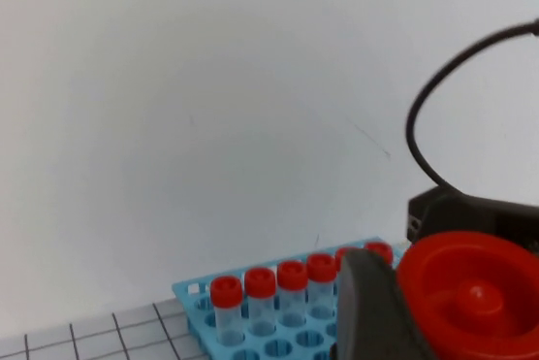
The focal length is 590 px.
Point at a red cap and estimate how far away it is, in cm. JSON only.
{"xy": [225, 290], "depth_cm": 54.4}
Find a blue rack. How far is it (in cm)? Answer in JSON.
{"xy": [294, 348], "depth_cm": 54.4}
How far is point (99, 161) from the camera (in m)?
0.648
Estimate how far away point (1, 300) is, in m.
0.654
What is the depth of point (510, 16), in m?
0.790
